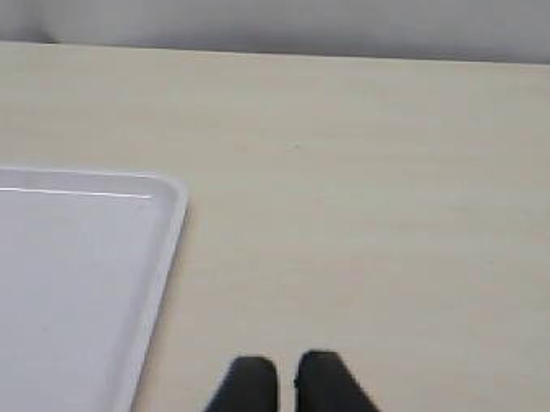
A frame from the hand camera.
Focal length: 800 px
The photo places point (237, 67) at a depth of 0.690 m.
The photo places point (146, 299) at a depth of 0.421 m.
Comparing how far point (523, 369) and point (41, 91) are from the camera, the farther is point (41, 91).
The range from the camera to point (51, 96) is 0.630 m.
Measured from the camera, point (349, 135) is 0.593 m away.
